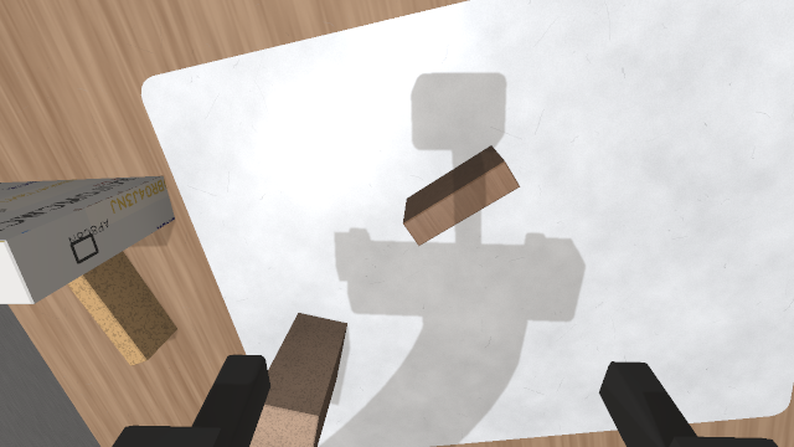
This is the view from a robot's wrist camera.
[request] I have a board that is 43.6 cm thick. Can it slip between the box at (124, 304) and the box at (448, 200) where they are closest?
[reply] No
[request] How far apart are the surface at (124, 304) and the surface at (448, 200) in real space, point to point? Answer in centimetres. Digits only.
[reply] 24.8
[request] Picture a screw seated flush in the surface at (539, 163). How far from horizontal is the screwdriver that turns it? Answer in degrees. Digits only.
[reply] 90
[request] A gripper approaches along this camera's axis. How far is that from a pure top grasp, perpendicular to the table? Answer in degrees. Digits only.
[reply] 22
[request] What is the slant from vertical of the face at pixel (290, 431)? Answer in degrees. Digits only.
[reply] 90
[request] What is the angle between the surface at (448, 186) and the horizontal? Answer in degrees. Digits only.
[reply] 90
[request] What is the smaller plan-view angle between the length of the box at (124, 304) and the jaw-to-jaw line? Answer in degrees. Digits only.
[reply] 67
